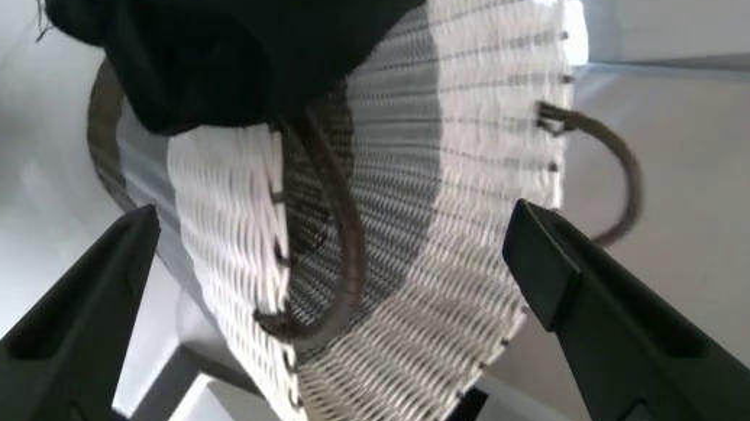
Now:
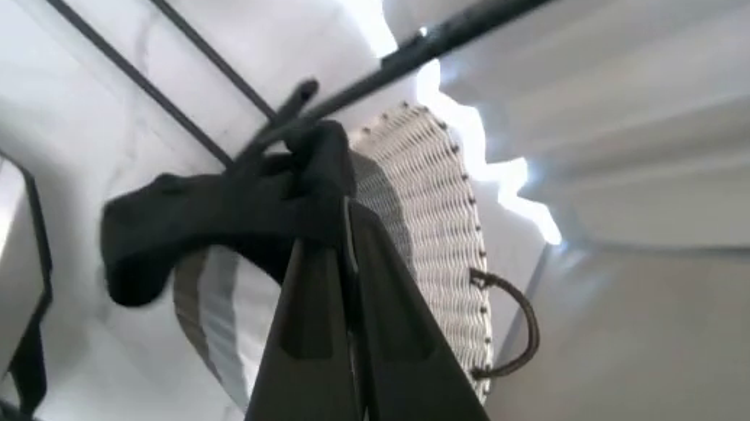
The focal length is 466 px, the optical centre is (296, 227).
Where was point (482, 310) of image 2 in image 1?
[552, 167]
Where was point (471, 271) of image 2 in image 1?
[540, 107]
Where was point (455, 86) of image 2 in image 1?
out of view
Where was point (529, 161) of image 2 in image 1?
out of view
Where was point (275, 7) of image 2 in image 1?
out of view
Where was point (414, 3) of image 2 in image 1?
out of view
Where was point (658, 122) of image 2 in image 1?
out of view
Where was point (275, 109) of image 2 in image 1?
out of view
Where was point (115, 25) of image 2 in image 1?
out of view
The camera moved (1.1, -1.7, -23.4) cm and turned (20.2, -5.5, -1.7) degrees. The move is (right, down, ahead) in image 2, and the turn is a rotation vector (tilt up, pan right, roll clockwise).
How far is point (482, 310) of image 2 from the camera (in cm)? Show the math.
Same point in image 1: (552, 167)
Lens distortion: small
With the camera's turn undone = (552, 167) rotated by (-20.2, 5.5, 1.7) degrees = (619, 344)
Disparity in x = 619 − 482 = 137 px
Pixels from centre = 619 − 296 = 323 px
Depth = (focal length × move right − pixels from centre × move ahead) / disparity = (466 × 1.1 − 323 × (-23.4)) / 137 = (512.6 − (-7558.2)) / 137 = 8070.8 / 137 = 58.9 cm
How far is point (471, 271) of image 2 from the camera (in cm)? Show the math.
Same point in image 1: (540, 107)
Lens distortion: small
With the camera's turn undone = (540, 107) rotated by (-20.2, 5.5, 1.7) degrees = (594, 280)
Disparity in x = 594 − 471 = 123 px
Pixels from centre = 594 − 296 = 298 px
Depth = (focal length × move right − pixels from centre × move ahead) / disparity = (466 × 1.1 − 298 × (-23.4)) / 123 = (512.6 − (-6973.2)) / 123 = 7485.8 / 123 = 60.9 cm
